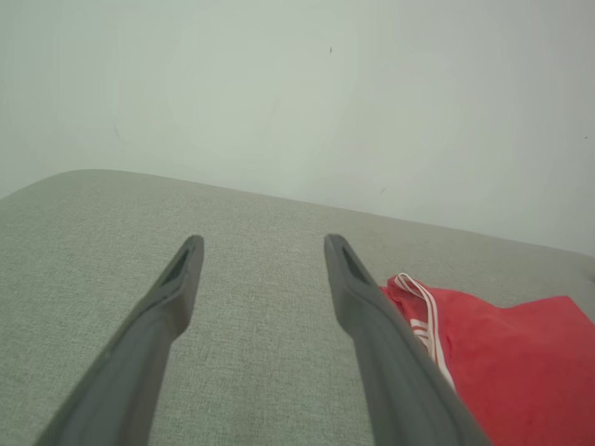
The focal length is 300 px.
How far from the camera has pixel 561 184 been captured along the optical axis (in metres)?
0.690

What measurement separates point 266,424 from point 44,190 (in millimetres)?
415

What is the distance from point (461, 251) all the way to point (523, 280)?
0.078 meters

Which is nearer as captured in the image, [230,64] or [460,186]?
[230,64]

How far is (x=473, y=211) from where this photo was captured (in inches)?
27.72

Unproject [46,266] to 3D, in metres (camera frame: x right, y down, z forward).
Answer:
(-0.224, 0.038, 0.233)

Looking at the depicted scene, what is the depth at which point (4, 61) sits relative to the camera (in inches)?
19.30

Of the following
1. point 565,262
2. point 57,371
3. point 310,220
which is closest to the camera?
point 57,371

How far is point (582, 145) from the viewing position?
2.154 feet

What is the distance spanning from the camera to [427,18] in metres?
0.539

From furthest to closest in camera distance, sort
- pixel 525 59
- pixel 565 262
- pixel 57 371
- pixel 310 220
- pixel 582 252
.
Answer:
pixel 582 252
pixel 525 59
pixel 565 262
pixel 310 220
pixel 57 371

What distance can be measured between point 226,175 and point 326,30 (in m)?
0.325

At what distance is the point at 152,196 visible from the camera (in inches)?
15.33

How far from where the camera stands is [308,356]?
221 mm

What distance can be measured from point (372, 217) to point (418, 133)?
253 millimetres

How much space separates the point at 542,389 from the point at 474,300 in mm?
89

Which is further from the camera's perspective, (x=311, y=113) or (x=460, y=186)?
(x=460, y=186)

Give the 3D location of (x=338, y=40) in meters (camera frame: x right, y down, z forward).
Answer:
(0.071, -0.324, 0.543)

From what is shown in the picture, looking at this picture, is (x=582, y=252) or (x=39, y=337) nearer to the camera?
(x=39, y=337)

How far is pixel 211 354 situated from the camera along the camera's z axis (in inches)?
7.96

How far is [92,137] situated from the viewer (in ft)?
1.860

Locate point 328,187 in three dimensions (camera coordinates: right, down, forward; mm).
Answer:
(64, -77, 657)

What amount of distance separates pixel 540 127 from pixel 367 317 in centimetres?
75.8
